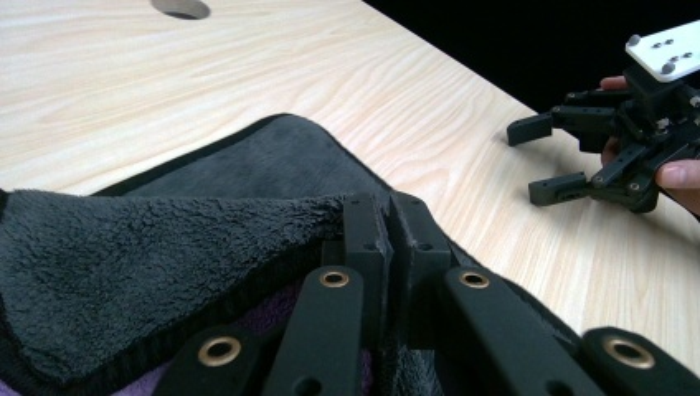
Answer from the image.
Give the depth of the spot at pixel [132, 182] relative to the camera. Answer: approximately 186 millimetres
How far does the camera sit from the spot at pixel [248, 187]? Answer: approximately 209 millimetres
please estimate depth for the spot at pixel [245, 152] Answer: approximately 227 millimetres
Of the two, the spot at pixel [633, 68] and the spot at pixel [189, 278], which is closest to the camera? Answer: the spot at pixel [189, 278]
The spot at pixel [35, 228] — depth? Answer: approximately 125 millimetres
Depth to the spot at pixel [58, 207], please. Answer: approximately 133 millimetres
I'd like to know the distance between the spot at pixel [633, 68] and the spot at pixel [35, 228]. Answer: approximately 371 millimetres
